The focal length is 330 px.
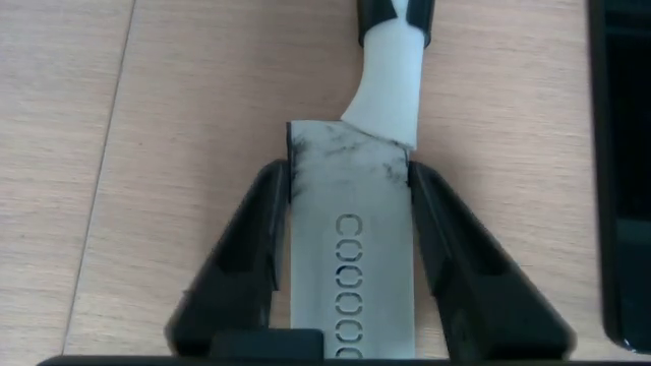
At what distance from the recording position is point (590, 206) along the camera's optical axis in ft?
0.451

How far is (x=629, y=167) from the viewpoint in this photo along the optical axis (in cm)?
13.4

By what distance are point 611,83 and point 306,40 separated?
13.4 centimetres

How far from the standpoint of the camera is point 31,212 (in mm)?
134

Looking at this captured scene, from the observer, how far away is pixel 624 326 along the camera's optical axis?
122mm

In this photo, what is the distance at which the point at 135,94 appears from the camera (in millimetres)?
141

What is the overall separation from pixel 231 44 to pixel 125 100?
0.168 feet

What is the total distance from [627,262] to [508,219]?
0.047 metres

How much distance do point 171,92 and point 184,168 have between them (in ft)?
0.114

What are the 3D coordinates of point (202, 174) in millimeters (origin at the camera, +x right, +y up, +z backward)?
(-49, 4, -134)

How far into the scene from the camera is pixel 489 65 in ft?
0.470

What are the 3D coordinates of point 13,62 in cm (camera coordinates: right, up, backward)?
(-13.3, 5.3, -14.0)

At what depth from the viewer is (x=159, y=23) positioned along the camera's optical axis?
14.6 centimetres

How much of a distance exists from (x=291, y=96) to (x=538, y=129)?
0.107m

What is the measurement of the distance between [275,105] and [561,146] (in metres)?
0.124

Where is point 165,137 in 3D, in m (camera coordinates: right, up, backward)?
(-0.066, 0.020, -0.137)

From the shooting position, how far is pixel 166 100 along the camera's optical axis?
14.0 centimetres

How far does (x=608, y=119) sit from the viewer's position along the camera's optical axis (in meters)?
0.138
